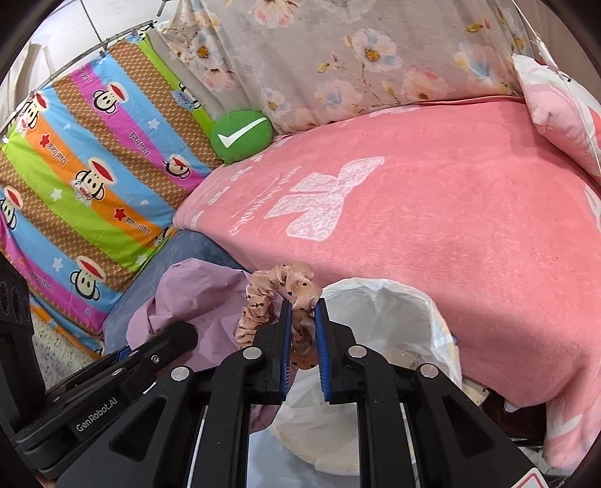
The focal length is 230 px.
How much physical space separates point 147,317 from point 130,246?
1.085 metres

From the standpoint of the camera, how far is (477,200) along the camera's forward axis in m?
0.276

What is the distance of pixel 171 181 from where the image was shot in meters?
1.030

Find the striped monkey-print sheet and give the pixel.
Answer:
(86,181)

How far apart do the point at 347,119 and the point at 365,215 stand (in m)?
0.650

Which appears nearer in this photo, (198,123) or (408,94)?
(408,94)

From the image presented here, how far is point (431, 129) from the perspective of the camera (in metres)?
0.468

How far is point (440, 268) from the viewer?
249mm

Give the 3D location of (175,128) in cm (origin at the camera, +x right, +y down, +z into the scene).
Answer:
(-66.7, -65.4, 97.3)

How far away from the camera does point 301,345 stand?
0.377 feet

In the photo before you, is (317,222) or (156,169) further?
(156,169)

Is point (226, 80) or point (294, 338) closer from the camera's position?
point (294, 338)

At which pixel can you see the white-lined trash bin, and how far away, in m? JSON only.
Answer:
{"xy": [390, 299], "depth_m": 0.295}

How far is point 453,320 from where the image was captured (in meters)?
0.228

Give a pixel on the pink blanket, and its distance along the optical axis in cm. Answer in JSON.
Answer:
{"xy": [432, 210], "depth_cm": 31.5}

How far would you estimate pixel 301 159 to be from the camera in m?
0.724

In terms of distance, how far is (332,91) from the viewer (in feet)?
2.495

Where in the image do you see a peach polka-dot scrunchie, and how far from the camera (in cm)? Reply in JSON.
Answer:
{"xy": [278, 285], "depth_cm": 13.2}

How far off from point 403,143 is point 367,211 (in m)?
0.252

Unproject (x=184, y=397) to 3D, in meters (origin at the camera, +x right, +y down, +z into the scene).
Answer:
(-0.036, 0.045, 0.055)

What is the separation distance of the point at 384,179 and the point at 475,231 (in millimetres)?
224
